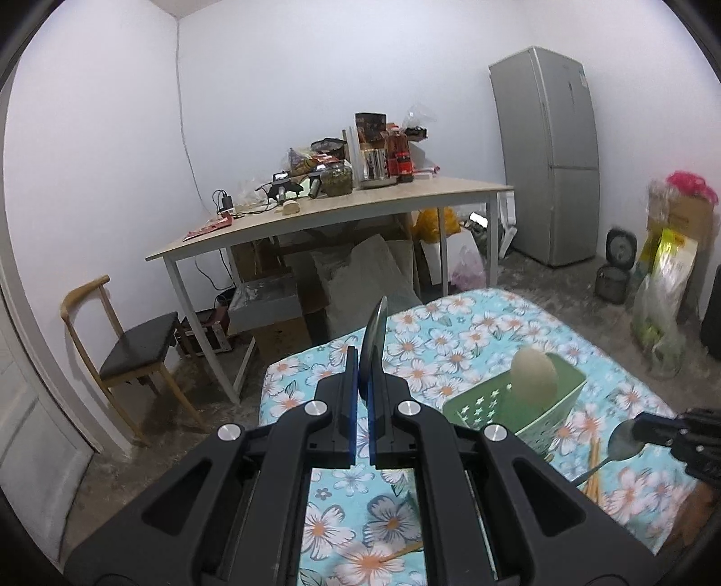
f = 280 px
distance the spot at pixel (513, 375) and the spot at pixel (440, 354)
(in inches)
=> 10.6 in.
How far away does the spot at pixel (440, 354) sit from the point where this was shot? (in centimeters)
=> 46.8 cm.
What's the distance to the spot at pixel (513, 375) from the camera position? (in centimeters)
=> 20.2 cm.
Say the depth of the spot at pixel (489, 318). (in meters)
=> 0.528 m.
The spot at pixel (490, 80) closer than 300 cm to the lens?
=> Yes.
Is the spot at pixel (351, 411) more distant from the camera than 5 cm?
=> Yes.
